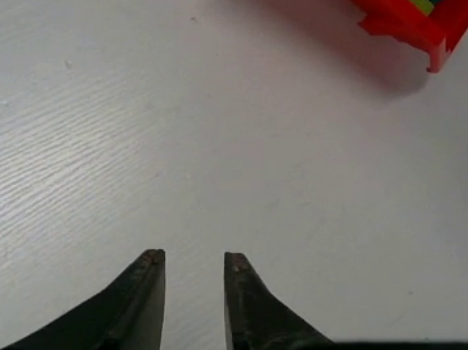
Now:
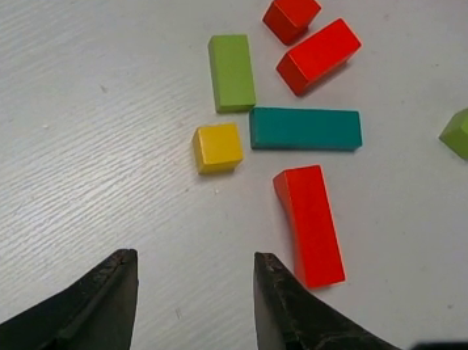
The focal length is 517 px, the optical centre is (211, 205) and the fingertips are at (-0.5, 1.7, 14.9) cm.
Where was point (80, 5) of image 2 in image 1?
out of view
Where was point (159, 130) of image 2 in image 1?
[127, 111]
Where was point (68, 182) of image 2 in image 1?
[30, 164]
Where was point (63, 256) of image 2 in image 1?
[25, 243]
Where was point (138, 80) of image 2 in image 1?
[105, 58]
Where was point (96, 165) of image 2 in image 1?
[60, 147]
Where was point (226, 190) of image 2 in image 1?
[197, 175]
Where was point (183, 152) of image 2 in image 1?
[153, 135]
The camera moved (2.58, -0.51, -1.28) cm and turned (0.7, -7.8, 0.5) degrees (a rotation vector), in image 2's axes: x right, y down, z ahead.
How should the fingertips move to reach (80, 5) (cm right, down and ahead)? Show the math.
In image 1: out of view, so can't triangulate
Depth by eye ≈ 34.1 cm
Right of the camera = (x − centre x) × depth / focal length = (80 − 211) × 34.1 / 517 = -8.6 cm
Down from the camera = (y − centre y) × depth / focal length = (5 − 205) × 34.1 / 517 = -13.2 cm
Offset = (right, down, depth) − fingertips = (-8.6, -13.2, 34.1) − (-0.5, 1.7, 14.9) = (-8.1, -14.9, 19.2) cm
Between the fingers? no
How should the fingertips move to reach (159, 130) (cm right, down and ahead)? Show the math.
In image 1: (127, 111)
Lens distortion: small
Corrected for the turn = (127, 111) rotated by (-0.7, 7.8, -0.5) degrees = (197, 119)
Shift in x = 197 − 159 = 38 px
Pixels from centre = 197 − 211 = -14 px
Depth = (focal length × move right − pixels from centre × move ahead) / shift = (517 × 2.58 − (-14) × (-1.28)) / 38 = (1333.86 − 17.92) / 38 = 1315.94 / 38 = 34.6 cm
Right of the camera = (x − centre x) × depth / focal length = (159 − 211) × 34.6 / 517 = -3.5 cm
Down from the camera = (y − centre y) × depth / focal length = (130 − 205) × 34.6 / 517 = -5.0 cm
Offset = (right, down, depth) − fingertips = (-3.5, -5.0, 34.6) − (-0.5, 1.7, 14.9) = (-3.0, -6.7, 19.7) cm
Between the fingers? no
